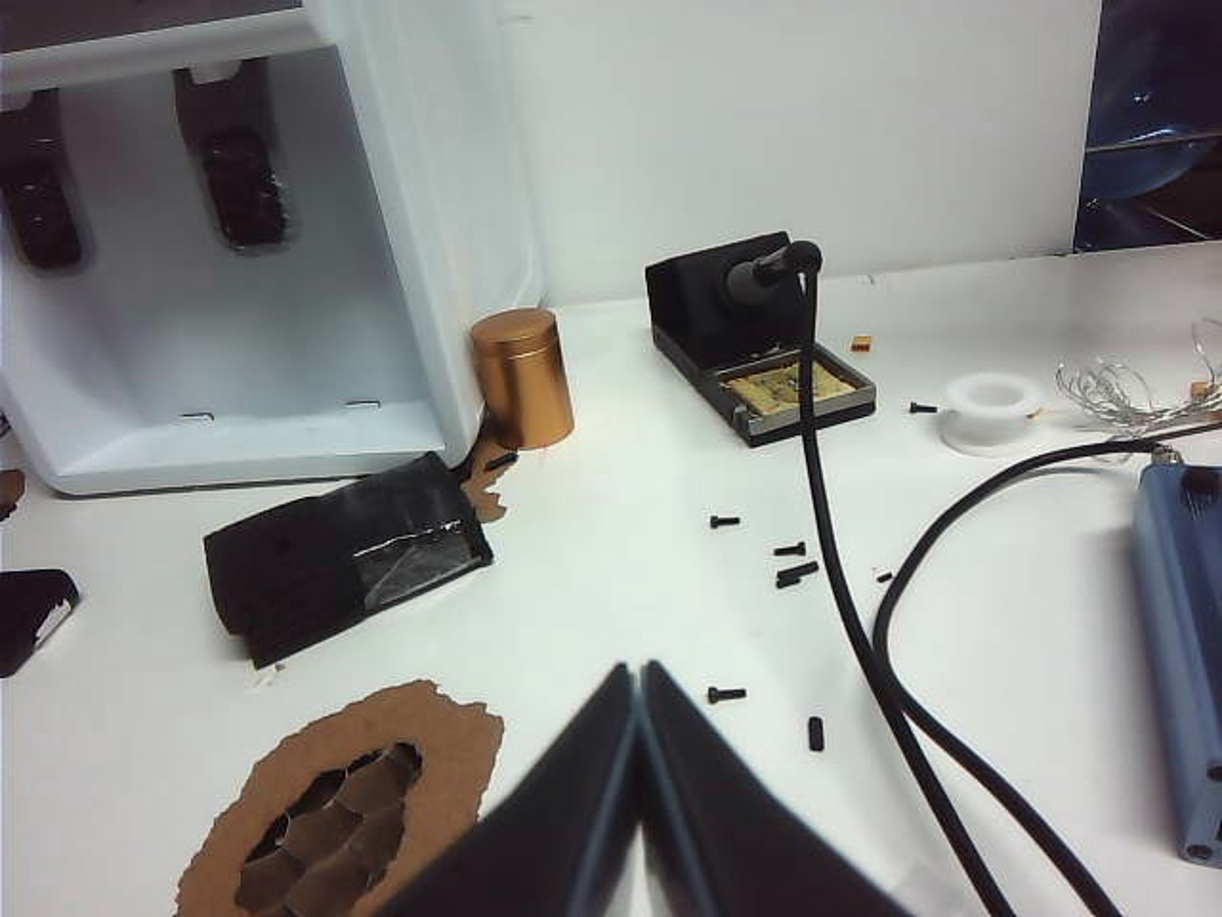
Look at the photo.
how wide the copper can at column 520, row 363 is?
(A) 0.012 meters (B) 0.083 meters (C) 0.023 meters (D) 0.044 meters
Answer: D
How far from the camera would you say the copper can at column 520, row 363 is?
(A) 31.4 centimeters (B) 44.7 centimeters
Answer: B
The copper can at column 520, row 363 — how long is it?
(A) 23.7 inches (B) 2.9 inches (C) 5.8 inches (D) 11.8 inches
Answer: B
